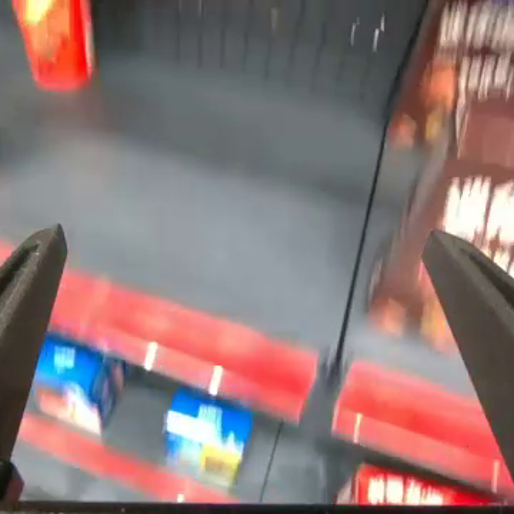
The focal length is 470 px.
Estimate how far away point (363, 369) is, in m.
0.289
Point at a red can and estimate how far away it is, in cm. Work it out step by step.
Pixel: (43, 30)
Edge pixels: (24, 44), (92, 44)
Apparent size = 92 - 24 = 68 px
Real size ≈ 6.4 cm
Depth = focal length × real size / apparent size = 470 × 6.4 / 68 = 44.2 cm
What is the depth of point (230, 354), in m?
0.307
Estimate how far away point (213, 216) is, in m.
0.365
